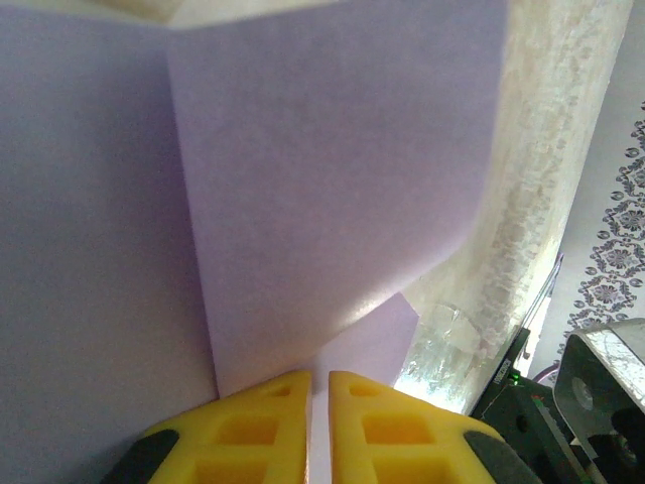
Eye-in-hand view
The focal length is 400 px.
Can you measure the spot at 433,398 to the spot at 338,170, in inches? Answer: Approximately 6.8 inches
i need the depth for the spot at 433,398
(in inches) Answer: Approximately 8.4 inches
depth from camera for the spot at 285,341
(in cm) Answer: Approximately 8.8 centimetres
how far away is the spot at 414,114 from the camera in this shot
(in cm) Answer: Approximately 10.6 centimetres
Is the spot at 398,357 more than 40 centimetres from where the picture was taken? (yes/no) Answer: No
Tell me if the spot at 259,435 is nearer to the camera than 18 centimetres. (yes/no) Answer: Yes
